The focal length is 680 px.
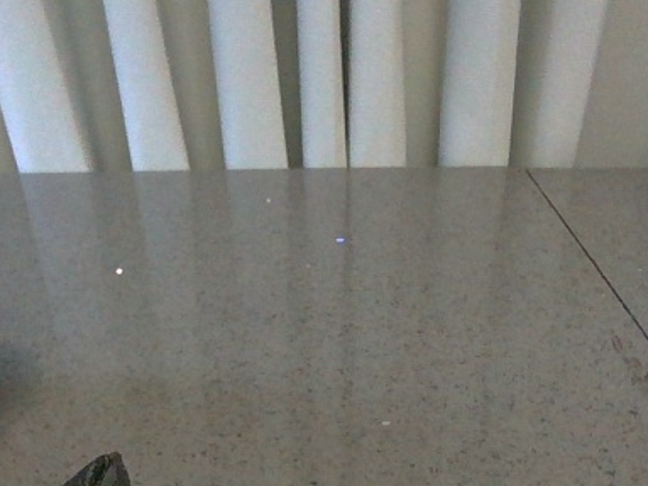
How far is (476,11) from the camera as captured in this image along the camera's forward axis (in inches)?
26.55

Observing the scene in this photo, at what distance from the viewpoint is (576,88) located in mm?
710

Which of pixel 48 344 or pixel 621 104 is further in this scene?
pixel 621 104

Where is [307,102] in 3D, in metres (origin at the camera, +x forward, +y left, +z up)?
(0.711, 0.017, 0.142)

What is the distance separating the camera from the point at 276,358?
1.339 feet

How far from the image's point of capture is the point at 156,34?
68.2 centimetres

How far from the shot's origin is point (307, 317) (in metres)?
0.453

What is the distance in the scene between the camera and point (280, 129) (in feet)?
2.389

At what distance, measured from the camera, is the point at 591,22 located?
681mm

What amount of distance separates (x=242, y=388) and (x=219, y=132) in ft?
1.391

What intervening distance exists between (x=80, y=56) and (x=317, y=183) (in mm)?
277

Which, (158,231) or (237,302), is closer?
(237,302)

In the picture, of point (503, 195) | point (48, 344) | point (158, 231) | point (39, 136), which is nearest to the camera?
point (48, 344)

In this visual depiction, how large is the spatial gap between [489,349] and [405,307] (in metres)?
0.072

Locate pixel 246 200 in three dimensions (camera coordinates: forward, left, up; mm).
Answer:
(648, 74, 39)

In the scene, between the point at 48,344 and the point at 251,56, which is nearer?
the point at 48,344

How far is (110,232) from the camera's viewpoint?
23.05 inches

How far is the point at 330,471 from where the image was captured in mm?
317

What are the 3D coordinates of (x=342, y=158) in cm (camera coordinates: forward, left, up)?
(73.7, -2.0, 8.9)

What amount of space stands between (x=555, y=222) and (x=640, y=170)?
0.595ft

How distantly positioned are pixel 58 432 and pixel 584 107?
61.1 centimetres

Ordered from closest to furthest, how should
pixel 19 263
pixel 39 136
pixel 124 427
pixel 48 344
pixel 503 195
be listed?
pixel 124 427, pixel 48 344, pixel 19 263, pixel 503 195, pixel 39 136

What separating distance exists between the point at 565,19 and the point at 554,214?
8.10 inches
